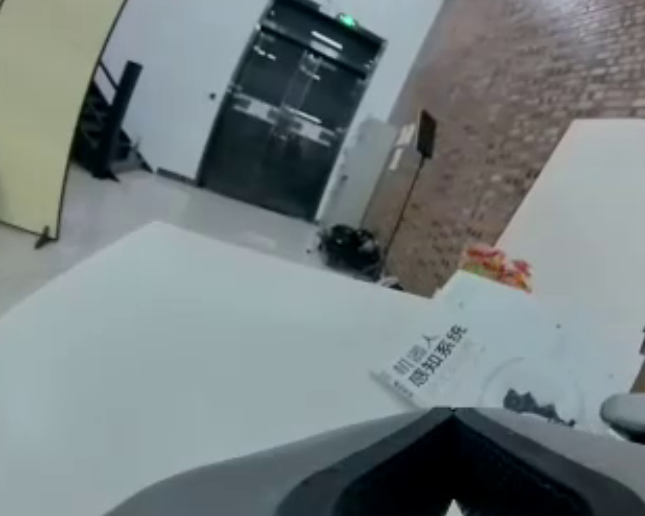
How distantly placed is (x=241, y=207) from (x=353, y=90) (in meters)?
2.589

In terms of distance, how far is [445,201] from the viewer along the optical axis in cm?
250.8

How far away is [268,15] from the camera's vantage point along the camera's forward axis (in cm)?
440.2

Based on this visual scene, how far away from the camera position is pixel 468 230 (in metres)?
2.076

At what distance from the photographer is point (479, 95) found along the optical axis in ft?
7.943

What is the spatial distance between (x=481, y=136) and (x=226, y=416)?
8.582 ft

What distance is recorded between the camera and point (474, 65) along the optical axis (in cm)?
266.2

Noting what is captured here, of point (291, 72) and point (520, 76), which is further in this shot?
point (291, 72)

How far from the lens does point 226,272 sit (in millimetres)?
549

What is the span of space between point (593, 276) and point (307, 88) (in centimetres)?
506.5

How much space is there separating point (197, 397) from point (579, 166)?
1.641 meters

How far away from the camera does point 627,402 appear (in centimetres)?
16.4

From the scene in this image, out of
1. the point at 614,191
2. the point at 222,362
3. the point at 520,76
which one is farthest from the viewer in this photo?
the point at 520,76

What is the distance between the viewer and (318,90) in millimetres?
4912

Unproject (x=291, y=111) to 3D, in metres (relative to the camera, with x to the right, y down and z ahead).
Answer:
(-0.597, -2.302, 4.992)

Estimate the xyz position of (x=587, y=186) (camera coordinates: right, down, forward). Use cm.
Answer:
(113.0, -32.8, 102.6)

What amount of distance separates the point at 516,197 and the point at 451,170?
972mm

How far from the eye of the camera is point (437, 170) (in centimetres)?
281.0

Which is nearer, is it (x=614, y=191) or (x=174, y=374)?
(x=174, y=374)

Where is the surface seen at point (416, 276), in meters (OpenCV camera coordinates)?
(0.793, 0.167, 2.645)

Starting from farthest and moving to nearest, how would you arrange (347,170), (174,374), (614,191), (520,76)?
1. (347,170)
2. (520,76)
3. (614,191)
4. (174,374)

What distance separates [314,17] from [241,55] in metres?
1.270
